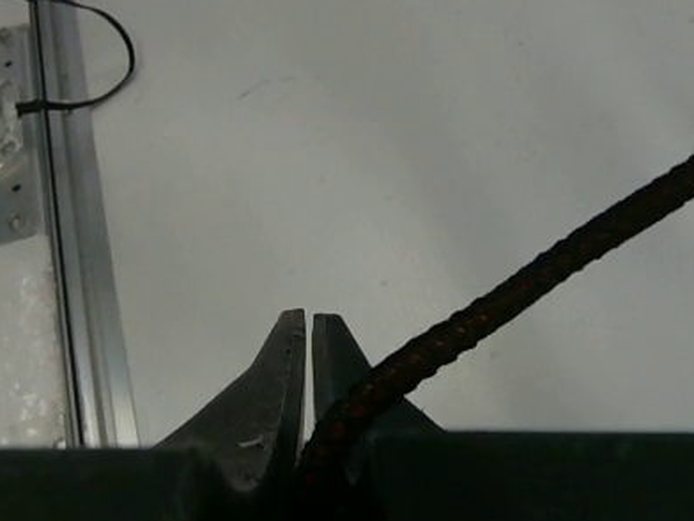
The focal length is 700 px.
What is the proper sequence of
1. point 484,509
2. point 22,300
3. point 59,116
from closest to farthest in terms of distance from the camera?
point 484,509 → point 22,300 → point 59,116

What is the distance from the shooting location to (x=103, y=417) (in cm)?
39.7

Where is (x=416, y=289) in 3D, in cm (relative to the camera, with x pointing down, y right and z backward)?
(1.7, 4.2, -42.6)

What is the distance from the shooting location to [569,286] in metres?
0.423

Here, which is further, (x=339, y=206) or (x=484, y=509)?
(x=339, y=206)

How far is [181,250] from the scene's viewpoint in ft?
1.459

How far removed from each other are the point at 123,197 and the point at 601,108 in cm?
33.4

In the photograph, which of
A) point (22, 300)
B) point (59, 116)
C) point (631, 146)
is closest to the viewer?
point (22, 300)

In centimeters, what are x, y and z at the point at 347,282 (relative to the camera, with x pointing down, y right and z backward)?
(1.3, 0.0, -43.0)

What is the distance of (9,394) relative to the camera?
1.316ft

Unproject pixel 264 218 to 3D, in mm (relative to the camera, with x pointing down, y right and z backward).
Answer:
(-28, -54, -452)

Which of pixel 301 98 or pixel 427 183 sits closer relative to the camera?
pixel 427 183

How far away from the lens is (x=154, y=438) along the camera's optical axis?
0.392 m

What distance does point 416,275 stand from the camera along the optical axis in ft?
1.410

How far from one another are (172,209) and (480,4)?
28.4cm

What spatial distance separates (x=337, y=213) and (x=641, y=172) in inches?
7.87

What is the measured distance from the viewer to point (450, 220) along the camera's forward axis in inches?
17.59

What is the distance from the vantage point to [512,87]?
49.3 centimetres

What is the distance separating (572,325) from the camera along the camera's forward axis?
0.412 m

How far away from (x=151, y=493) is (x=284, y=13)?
54.5 cm

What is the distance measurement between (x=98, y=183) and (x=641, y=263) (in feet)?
1.168

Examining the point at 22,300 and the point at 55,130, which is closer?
the point at 22,300

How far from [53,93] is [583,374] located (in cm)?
41.5
